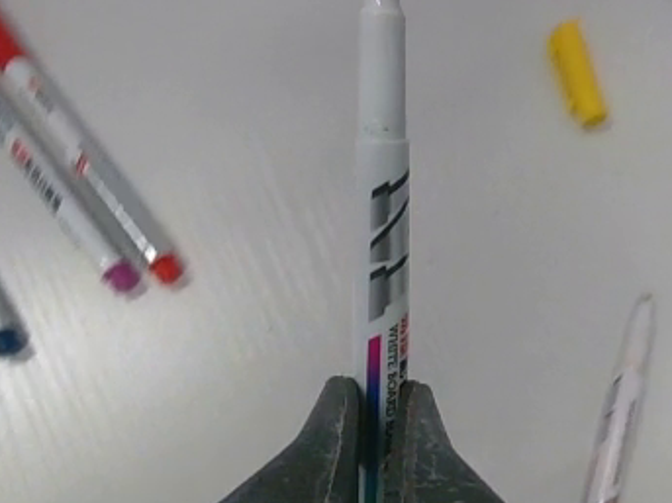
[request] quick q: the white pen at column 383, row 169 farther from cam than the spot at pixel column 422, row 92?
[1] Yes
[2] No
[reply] [2] No
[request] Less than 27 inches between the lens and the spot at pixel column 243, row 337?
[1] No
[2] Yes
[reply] [2] Yes
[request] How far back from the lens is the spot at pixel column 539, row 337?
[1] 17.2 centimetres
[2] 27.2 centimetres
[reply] [2] 27.2 centimetres
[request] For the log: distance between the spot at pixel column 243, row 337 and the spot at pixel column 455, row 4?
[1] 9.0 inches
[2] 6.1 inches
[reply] [2] 6.1 inches
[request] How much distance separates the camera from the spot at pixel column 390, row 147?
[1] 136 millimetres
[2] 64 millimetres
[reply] [1] 136 millimetres
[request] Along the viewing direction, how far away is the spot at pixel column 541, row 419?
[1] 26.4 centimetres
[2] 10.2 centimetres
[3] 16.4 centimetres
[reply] [1] 26.4 centimetres
